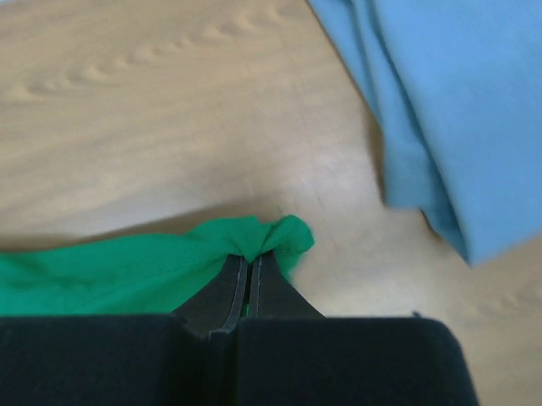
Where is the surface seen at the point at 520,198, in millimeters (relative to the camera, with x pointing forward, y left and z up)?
(213, -149, 2)

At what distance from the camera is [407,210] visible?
248mm

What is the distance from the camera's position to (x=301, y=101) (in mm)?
246

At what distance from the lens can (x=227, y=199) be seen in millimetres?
247

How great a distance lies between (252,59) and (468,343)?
9.85 inches

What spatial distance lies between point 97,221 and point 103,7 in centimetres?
14.7

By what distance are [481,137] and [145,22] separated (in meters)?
0.230

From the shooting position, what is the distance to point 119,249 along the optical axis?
234 mm

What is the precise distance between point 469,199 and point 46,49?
294 millimetres

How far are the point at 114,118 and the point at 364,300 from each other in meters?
0.215

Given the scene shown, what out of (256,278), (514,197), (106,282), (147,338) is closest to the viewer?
(147,338)

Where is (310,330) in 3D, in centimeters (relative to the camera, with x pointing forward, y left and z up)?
(3.3, -0.4, -1.2)

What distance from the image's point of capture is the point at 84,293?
0.232 meters

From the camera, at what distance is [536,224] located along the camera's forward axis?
0.215 m

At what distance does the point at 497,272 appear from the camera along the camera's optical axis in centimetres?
25.0

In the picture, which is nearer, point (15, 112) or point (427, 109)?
point (427, 109)

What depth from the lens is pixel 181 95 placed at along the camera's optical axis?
245 mm

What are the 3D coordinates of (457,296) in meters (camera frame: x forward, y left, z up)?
(0.250, -0.132, -0.066)

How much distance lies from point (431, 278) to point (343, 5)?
19.3 centimetres

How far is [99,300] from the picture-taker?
0.230 m

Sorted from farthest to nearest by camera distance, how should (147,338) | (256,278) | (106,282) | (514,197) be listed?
(106,282)
(514,197)
(256,278)
(147,338)

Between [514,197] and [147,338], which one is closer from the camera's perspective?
[147,338]

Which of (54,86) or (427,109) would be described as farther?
(54,86)
